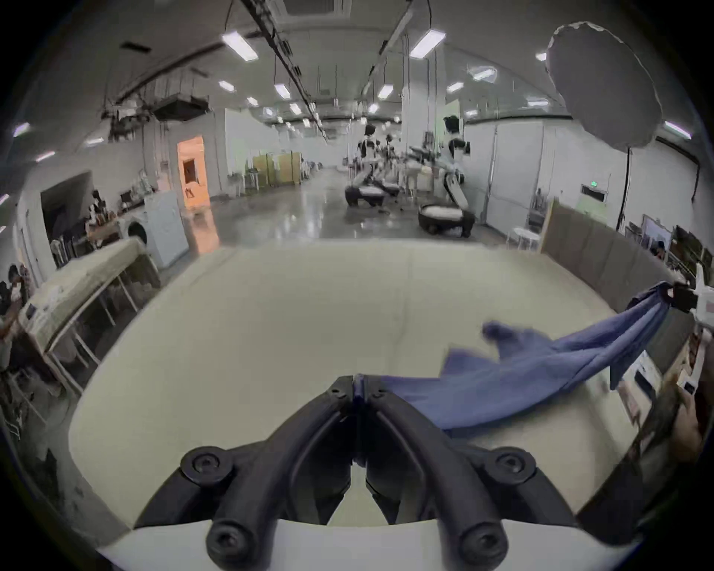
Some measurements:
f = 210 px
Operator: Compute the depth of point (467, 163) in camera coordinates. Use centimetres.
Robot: The camera is 314.9 centimetres from point (467, 163).
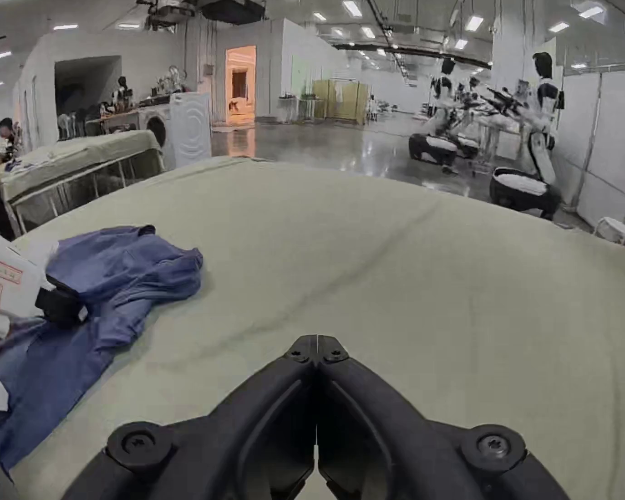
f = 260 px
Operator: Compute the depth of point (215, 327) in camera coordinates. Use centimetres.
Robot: The camera is 30.9 centimetres from point (215, 327).
